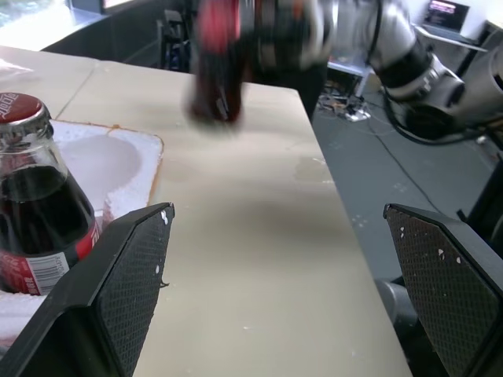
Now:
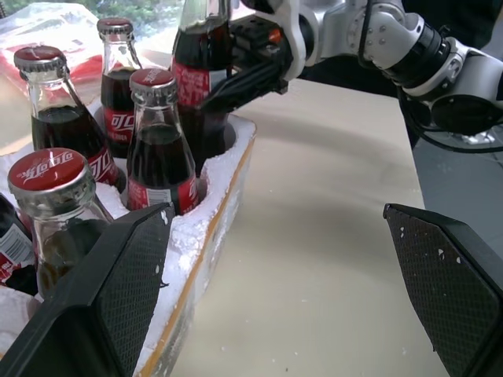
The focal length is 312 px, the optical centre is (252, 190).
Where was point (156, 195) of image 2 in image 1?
[43, 263]
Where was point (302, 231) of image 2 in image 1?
[230, 248]
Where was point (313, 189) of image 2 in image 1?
[232, 197]
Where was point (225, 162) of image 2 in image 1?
[132, 193]
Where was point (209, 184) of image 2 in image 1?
hidden
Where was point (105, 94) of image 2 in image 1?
out of view
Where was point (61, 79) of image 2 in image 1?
out of view
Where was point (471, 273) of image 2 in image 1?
on the gripper
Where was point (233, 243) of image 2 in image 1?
hidden
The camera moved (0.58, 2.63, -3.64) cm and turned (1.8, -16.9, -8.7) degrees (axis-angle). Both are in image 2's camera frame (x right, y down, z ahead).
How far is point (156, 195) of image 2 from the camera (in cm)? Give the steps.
Match in image 1: (43, 263)
Lens distortion: small
Corrected for the turn = (43, 263) rotated by (-1.8, 16.9, 8.7) degrees = (148, 241)
Parallax in y = 241 - 195 = 46 px
Pixels from centre = 241 - 190 = 51 px
Depth = (focal length × move down - pixels from centre × move ahead) / parallax = (312 × 2.63 - 51 × (-3.64)) / 46 = (820.56 - (-185.64)) / 46 = 1006.2 / 46 = 21.9 cm
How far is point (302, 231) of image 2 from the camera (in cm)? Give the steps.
Match in image 1: (230, 248)
Lens distortion: small
Corrected for the turn = (230, 248) rotated by (-1.8, 16.9, 8.7) degrees = (313, 262)
Parallax in y = 262 - 231 = 31 px
Pixels from centre = 262 - 190 = 72 px
Depth = (focal length × move down - pixels from centre × move ahead) / parallax = (312 × 2.63 - 72 × (-3.64)) / 31 = (820.56 - (-262.08)) / 31 = 1082.64 / 31 = 34.9 cm
